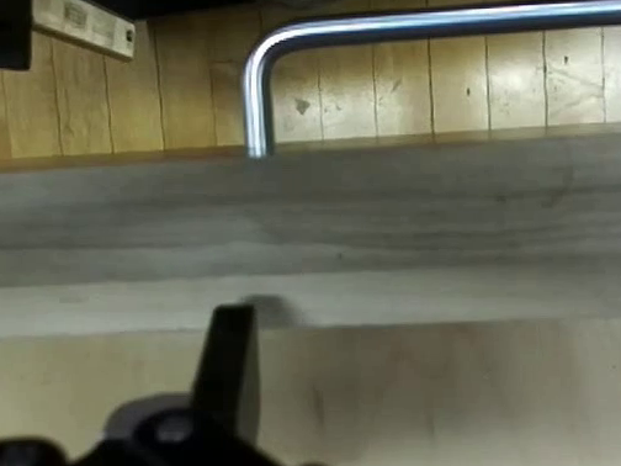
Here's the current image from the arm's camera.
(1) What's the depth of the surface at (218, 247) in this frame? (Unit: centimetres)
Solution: 15
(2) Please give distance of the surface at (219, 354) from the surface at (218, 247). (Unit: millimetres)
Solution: 20
